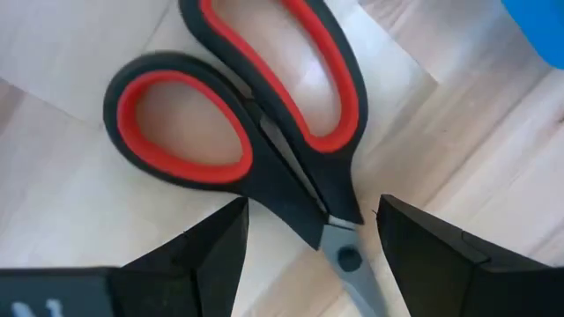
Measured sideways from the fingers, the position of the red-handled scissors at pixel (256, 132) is 2 cm left.
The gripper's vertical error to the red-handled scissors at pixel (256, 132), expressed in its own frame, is 3 cm up.
